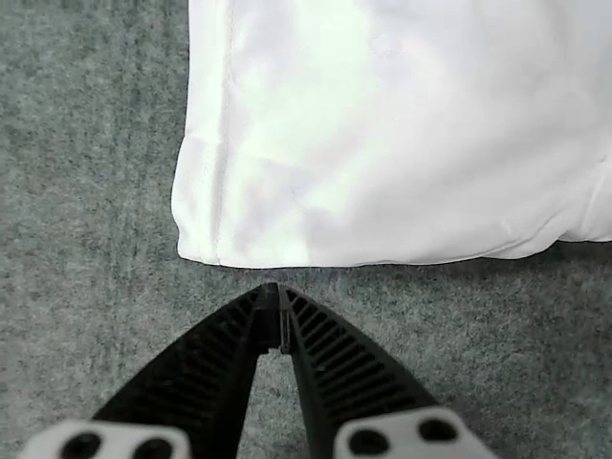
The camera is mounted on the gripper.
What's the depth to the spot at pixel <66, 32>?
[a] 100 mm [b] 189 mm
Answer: b
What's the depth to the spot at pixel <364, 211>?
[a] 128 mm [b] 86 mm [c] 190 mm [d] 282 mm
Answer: c
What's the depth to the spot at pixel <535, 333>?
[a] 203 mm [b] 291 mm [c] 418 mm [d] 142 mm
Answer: a
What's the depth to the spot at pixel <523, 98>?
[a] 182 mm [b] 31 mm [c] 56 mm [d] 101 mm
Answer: a
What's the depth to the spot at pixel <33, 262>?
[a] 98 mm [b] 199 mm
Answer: b
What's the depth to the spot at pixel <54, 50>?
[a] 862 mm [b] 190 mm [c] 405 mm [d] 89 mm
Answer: b
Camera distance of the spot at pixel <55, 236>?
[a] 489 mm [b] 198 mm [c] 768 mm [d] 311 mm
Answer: b
